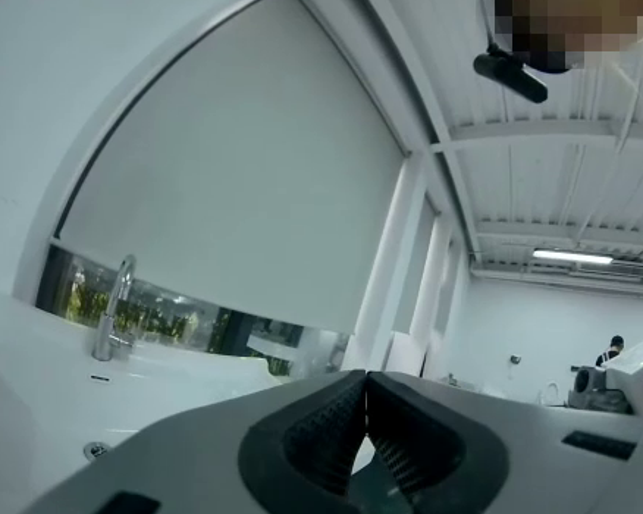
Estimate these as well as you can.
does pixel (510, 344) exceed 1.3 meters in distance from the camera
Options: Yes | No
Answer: Yes
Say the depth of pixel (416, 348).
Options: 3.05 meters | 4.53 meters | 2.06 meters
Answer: 2.06 meters
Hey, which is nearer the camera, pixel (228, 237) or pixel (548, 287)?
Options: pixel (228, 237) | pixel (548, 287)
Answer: pixel (228, 237)
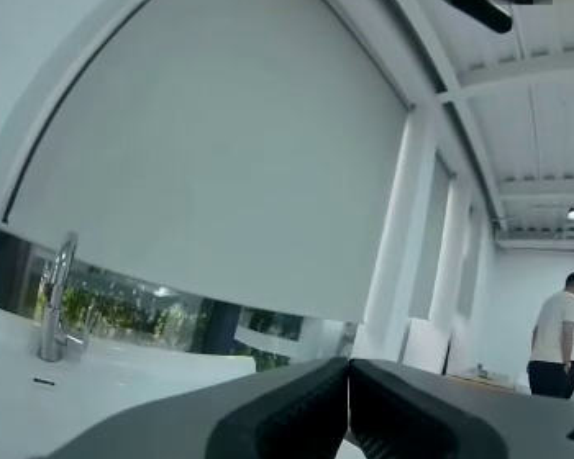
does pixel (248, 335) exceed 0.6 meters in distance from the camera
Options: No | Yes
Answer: Yes
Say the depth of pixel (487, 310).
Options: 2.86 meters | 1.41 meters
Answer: 2.86 meters
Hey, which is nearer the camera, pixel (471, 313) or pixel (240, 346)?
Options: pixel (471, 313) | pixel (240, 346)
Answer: pixel (240, 346)
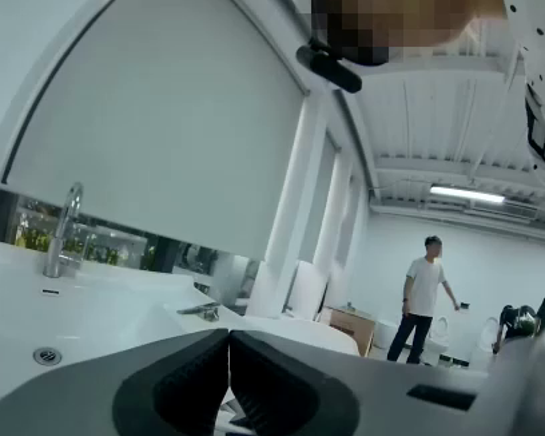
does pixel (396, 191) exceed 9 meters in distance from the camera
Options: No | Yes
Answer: No
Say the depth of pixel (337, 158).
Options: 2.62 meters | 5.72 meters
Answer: 2.62 meters
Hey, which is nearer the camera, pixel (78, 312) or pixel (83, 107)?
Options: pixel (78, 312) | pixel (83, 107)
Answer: pixel (78, 312)
